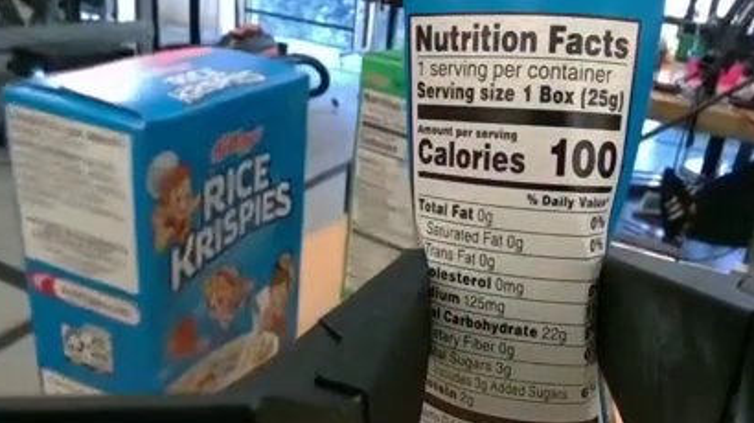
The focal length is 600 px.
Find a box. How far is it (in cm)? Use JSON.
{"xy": [159, 138], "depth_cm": 13.6}
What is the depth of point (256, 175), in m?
0.176
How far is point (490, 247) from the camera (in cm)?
9.6
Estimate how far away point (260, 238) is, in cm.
18.6
